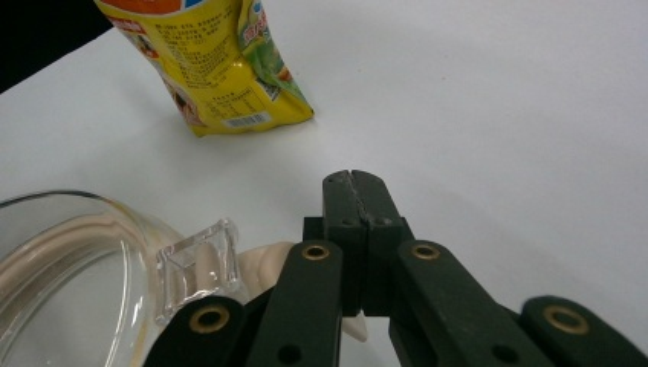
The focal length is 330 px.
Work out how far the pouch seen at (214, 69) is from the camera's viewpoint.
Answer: 18 cm
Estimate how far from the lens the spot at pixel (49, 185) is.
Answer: 28 cm
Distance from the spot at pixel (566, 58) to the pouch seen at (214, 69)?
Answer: 21 cm
